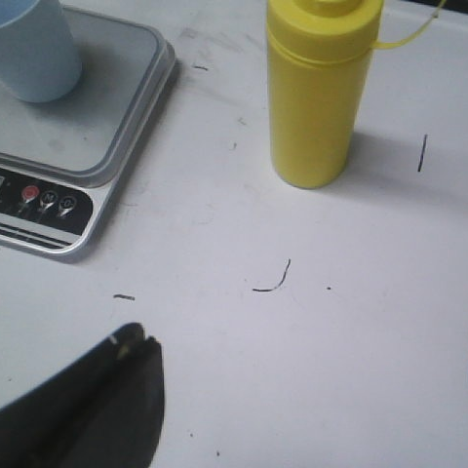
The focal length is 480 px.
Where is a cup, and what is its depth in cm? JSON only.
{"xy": [37, 58], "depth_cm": 31.6}
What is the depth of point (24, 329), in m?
0.333
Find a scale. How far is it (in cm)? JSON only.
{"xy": [63, 150], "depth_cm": 34.8}
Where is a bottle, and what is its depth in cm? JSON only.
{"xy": [321, 39], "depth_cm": 24.4}
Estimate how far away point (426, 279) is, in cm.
36.5
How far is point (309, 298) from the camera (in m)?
0.353
